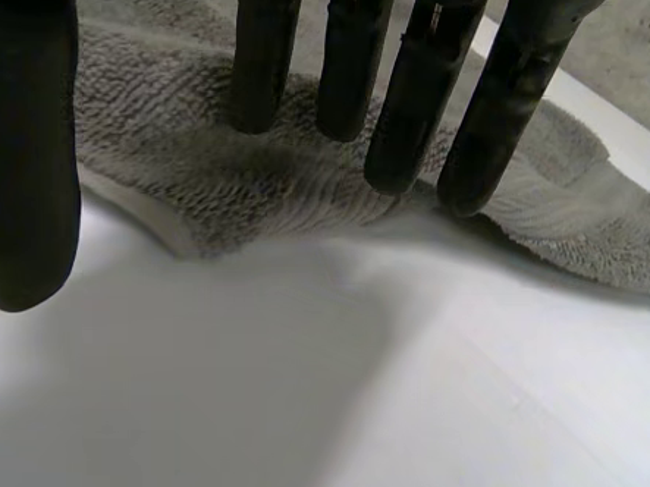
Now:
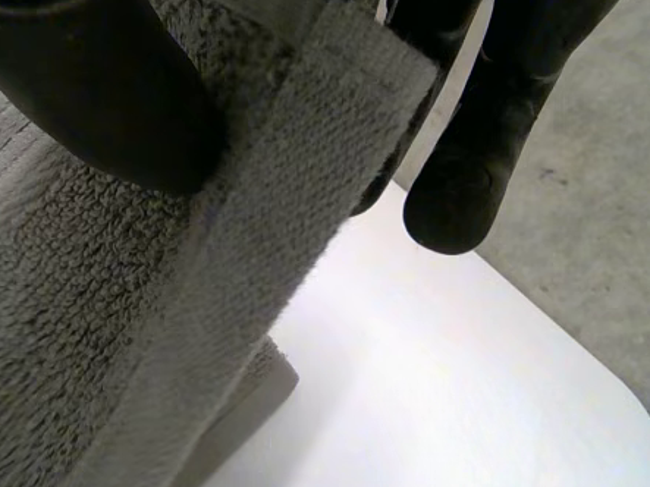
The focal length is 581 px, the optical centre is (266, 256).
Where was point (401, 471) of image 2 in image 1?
out of view
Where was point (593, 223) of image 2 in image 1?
out of view
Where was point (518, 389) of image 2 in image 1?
out of view
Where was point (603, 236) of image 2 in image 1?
out of view
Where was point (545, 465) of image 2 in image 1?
out of view
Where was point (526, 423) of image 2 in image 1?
out of view
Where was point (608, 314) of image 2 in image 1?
out of view
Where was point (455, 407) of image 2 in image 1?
out of view
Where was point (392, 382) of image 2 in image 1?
out of view
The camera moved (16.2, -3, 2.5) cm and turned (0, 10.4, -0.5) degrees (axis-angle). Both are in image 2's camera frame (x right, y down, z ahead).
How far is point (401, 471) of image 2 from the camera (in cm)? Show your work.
In image 1: out of view, so can't triangulate
Depth ≈ 30.6 cm
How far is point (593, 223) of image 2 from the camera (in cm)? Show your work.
In image 1: out of view, so can't triangulate
Depth ≈ 54.8 cm
